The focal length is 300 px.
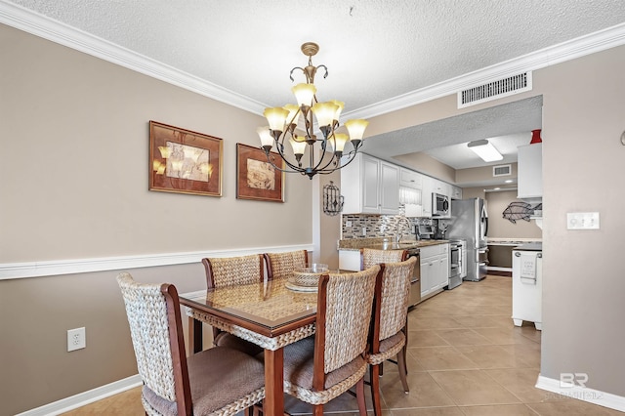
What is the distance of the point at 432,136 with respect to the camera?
10.6 ft

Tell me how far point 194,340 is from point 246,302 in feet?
1.76

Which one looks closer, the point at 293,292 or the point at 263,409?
the point at 263,409

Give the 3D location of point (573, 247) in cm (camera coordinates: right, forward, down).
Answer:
(182, 207, 28)

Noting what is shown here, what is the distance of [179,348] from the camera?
111cm

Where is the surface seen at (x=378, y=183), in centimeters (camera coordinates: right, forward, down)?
(96, 431, -36)

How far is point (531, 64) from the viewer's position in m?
2.23

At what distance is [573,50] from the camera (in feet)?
6.79

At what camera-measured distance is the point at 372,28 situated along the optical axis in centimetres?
191

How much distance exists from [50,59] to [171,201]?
46.2 inches

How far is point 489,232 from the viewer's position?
763cm

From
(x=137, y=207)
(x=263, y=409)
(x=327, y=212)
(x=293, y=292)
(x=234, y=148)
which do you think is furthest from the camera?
(x=327, y=212)

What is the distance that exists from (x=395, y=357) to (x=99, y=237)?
2498mm

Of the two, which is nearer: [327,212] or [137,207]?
[137,207]

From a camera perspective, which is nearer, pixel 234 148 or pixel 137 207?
pixel 137 207

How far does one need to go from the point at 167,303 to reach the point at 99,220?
1386 mm

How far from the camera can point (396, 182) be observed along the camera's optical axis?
15.7 feet

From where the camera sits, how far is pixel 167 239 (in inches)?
95.1

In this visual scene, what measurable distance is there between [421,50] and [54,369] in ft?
10.6

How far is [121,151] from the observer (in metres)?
2.19

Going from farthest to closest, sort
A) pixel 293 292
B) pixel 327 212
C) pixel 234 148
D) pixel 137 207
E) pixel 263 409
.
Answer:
1. pixel 327 212
2. pixel 234 148
3. pixel 137 207
4. pixel 293 292
5. pixel 263 409

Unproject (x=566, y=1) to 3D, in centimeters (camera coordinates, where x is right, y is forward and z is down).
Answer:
(144, 169, -117)

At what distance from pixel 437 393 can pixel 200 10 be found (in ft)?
9.55
